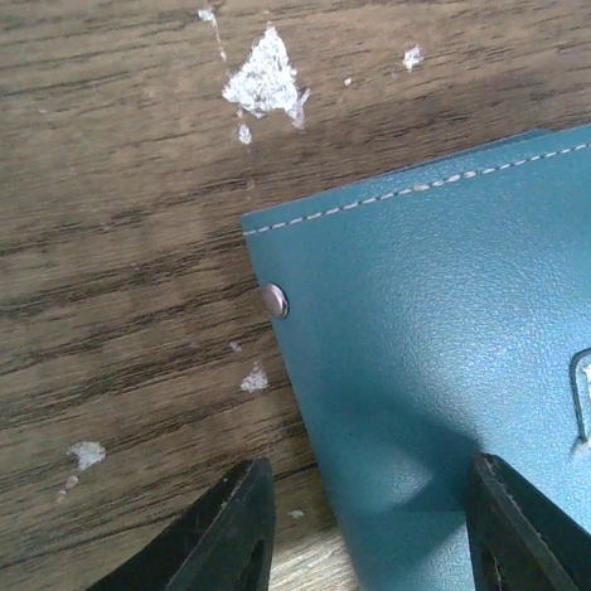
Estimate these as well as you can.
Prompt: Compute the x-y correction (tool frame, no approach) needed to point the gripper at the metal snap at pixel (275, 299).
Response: You'd go 0.017 meters left and 0.036 meters up.

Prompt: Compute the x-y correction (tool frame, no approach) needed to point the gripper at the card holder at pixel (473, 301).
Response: You'd go 0.018 meters right and 0.035 meters up.

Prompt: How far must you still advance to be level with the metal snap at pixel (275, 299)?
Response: 0.007 meters along the approach axis.

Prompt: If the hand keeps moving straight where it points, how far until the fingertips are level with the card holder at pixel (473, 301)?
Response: 0.010 meters ahead.

